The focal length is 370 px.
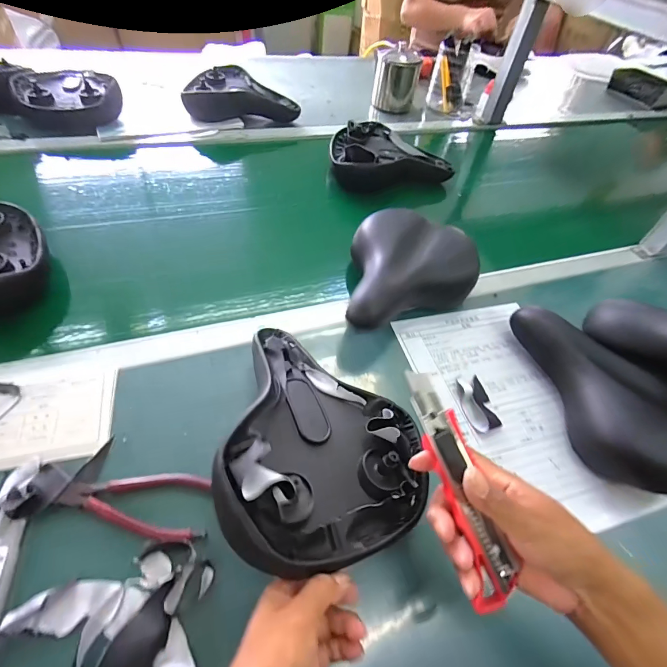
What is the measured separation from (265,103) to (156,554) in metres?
0.912

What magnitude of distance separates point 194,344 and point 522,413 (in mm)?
409

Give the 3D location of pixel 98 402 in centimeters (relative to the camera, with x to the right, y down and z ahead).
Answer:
(-25.1, 7.3, 39.8)

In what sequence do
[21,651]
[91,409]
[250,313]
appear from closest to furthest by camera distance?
1. [21,651]
2. [91,409]
3. [250,313]

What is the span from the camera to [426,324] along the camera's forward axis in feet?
1.723

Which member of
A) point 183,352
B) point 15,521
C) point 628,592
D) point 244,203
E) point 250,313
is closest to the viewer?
point 628,592

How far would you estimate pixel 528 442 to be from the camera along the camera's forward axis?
423mm

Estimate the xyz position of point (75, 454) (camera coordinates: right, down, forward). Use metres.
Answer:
(-0.250, 0.117, 0.361)

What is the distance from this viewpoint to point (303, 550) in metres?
0.273

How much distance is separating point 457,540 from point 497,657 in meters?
0.191

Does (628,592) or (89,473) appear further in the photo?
(89,473)

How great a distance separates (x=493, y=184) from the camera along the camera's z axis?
5.281 ft

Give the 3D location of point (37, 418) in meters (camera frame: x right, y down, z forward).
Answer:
(-0.302, 0.087, 0.381)

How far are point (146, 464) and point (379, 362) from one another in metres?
0.277

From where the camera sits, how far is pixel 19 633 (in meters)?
0.270

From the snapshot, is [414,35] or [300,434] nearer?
[300,434]

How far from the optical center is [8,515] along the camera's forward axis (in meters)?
0.310

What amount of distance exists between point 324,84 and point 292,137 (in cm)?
30.2

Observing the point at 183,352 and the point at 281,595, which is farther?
the point at 183,352

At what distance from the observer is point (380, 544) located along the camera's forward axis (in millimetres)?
292

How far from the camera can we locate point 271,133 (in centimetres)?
88.6

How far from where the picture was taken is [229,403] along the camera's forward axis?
0.415 m

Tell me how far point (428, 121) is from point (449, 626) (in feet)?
3.839
